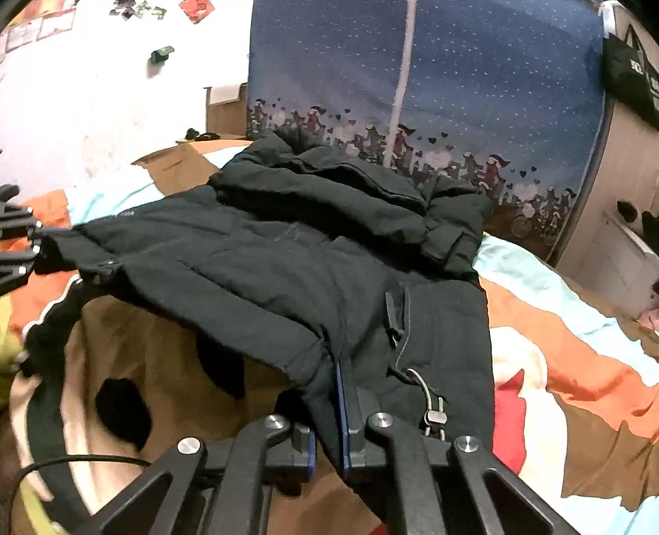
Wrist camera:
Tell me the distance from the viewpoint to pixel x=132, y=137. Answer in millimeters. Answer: 1620 mm
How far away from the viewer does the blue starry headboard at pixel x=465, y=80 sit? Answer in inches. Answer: 29.1 in
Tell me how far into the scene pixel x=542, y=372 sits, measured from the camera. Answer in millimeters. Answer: 262 mm
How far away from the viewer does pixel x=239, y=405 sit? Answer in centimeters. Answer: 21.7 cm
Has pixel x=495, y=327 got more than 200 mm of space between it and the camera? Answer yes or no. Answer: Yes
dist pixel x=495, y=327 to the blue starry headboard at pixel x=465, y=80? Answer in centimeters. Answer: 90.1 cm
